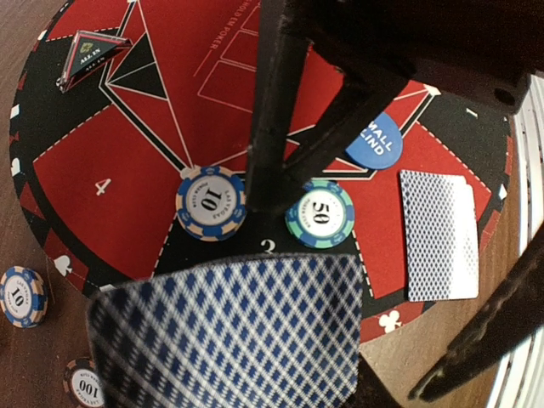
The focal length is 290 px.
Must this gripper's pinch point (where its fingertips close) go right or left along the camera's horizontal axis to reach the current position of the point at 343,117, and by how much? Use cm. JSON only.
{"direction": "right", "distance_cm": 2.2}

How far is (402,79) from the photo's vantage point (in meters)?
0.101

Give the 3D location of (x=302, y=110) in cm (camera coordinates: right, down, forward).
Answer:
(1.5, -6.9, 18.6)

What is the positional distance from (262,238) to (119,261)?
89 millimetres

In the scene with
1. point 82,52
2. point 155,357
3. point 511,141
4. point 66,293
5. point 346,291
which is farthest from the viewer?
point 511,141

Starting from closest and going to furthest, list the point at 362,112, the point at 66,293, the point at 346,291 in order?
1. the point at 346,291
2. the point at 362,112
3. the point at 66,293

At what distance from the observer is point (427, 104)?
20.2cm

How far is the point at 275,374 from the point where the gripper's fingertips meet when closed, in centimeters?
4.7

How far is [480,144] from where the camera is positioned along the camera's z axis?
20.1 centimetres

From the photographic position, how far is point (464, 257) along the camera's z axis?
6.85 inches

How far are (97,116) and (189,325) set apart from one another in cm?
19.4

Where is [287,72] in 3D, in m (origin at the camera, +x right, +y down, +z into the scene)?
(0.002, -0.040, 0.076)

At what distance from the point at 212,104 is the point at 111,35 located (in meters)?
0.130

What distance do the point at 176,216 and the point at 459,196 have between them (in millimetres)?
196

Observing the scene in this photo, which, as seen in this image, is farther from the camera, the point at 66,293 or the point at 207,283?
the point at 66,293

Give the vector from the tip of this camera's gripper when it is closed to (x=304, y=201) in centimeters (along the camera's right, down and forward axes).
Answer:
(1.3, -5.9, 6.9)

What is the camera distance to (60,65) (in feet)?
0.578

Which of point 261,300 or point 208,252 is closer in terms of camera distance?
point 261,300

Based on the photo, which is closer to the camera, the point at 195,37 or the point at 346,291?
the point at 346,291

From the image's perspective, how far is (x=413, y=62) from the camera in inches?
3.23

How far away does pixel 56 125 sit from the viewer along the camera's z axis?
16.5 cm

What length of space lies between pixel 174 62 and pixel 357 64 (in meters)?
0.156

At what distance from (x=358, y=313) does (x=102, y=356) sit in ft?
0.183

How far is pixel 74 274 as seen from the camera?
14.7 cm

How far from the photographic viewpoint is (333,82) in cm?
19.5

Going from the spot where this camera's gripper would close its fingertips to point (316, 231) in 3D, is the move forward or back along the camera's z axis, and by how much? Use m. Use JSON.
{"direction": "forward", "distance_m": 0.066}

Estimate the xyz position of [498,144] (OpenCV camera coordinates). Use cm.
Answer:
(20.0, -6.3, 20.5)
